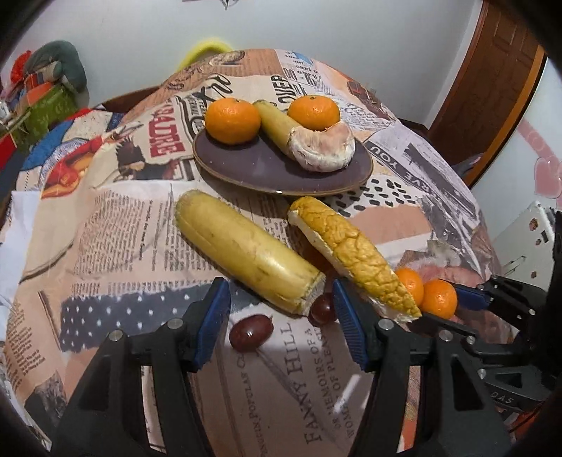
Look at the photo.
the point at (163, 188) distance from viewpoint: 7 in
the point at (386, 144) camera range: 11 in
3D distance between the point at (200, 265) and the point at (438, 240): 9 in
